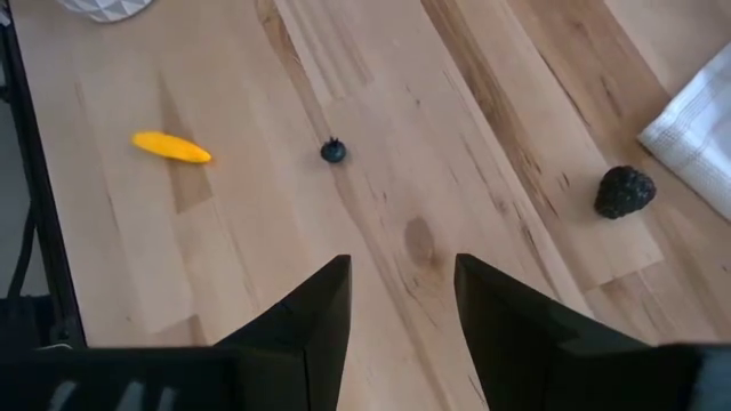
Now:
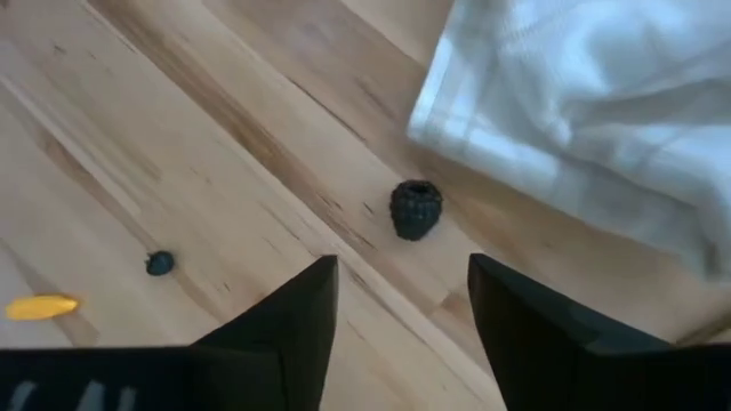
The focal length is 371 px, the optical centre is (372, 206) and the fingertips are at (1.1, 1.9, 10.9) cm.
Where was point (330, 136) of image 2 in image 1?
[556, 109]
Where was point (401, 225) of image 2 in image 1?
[604, 200]
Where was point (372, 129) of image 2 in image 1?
[599, 119]
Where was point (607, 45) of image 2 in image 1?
out of view
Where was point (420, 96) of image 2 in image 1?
[670, 105]
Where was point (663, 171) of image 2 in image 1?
out of view
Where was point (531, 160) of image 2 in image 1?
out of view
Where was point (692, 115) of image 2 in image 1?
out of view
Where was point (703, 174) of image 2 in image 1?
out of view
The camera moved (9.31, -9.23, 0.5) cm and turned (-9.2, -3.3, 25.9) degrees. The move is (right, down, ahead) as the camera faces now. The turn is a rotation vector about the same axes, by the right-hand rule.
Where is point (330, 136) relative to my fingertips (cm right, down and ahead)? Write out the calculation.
Same point in image 1: (556, 109)
Lens distortion: small
With the camera's turn undone = (556, 109) rotated by (9.2, 3.3, -25.9) degrees = (516, -45)
Disparity in x = 516 - 330 = 186 px
Pixels from centre = 516 - 372 = 144 px
Depth = (focal length · move right - pixels from centre · move ahead) / disparity = (371 · 9.31 - 144 · 0.5) / 186 = (3454.01 - 72) / 186 = 3382.01 / 186 = 18.2 cm
Right of the camera = (x - centre x) · depth / focal length = (330 - 372) · 18.2 / 371 = -2.1 cm
Down from the camera = (y - centre y) · depth / focal length = (136 - 206) · 18.2 / 371 = -3.4 cm
From the fingertips = (right, down, depth) - fingertips = (-2.1, -3.4, 18.2) - (1.1, 1.9, 10.9) = (-3.2, -5.3, 7.3) cm
Is that point where the fingertips would close? no
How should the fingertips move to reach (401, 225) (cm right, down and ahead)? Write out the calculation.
Same point in image 1: (604, 200)
Lens distortion: small
With the camera's turn undone = (604, 200) rotated by (9.2, 3.3, -25.9) degrees = (602, 26)
Disparity in x = 602 - 401 = 201 px
Pixels from centre = 602 - 372 = 230 px
Depth = (focal length · move right - pixels from centre · move ahead) / disparity = (371 · 9.31 - 230 · 0.5) / 201 = (3454.01 - 115) / 201 = 3339.01 / 201 = 16.6 cm
Right of the camera = (x - centre x) · depth / focal length = (401 - 372) · 16.6 / 371 = 1.3 cm
Down from the camera = (y - centre y) · depth / focal length = (225 - 206) · 16.6 / 371 = 0.9 cm
From the fingertips = (right, down, depth) - fingertips = (1.3, 0.9, 16.6) - (1.1, 1.9, 10.9) = (0.2, -1.0, 5.7) cm
Is that point where the fingertips would close? no
